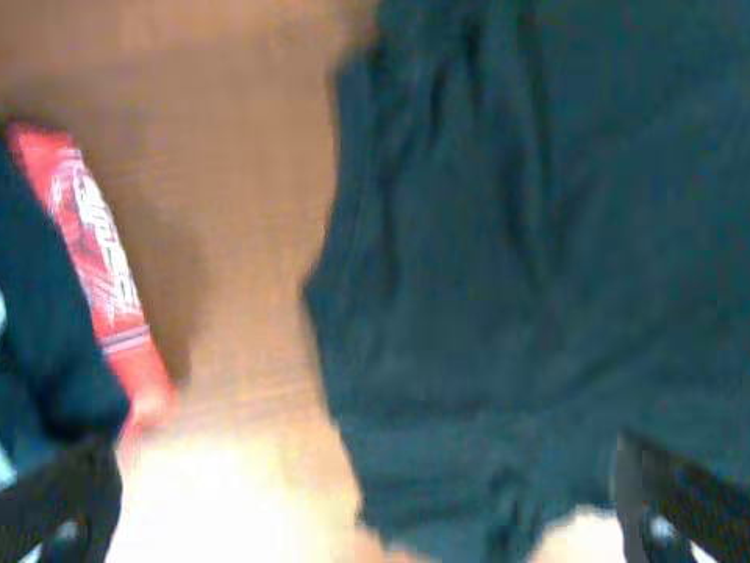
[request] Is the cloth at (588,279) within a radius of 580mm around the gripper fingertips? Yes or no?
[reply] Yes.
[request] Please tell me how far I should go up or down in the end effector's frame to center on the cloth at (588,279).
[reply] Down 76mm.
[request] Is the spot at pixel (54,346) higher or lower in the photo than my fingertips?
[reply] Higher.
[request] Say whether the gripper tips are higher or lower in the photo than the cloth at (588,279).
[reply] Lower.
